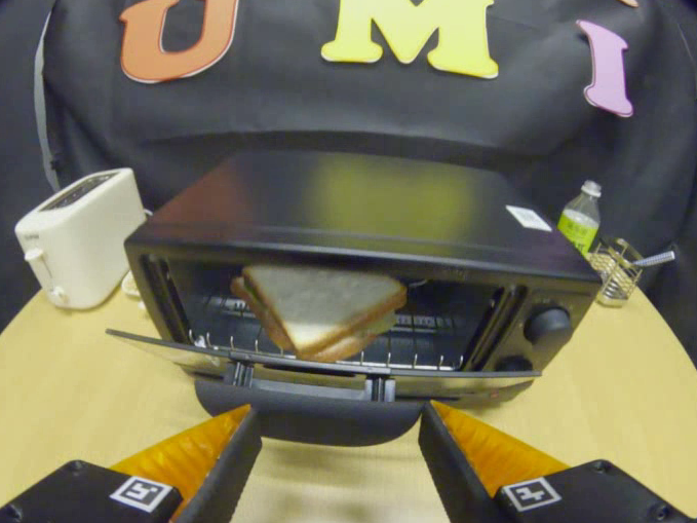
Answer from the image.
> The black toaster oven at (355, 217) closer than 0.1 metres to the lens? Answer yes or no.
no
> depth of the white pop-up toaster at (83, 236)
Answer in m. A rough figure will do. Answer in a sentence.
Measured from the camera, the white pop-up toaster at (83, 236) is 0.31 metres away.
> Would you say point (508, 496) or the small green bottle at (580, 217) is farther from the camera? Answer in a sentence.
Of point (508, 496) and the small green bottle at (580, 217), the camera is farther from the small green bottle at (580, 217).
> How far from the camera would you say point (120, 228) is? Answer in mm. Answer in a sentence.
Point (120, 228) is at a depth of 385 millimetres.
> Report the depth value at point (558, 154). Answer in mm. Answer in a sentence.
Relative to the camera, point (558, 154) sits at a depth of 552 millimetres.
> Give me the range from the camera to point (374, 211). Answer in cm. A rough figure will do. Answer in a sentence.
Point (374, 211) lies at roughly 22 centimetres from the camera.
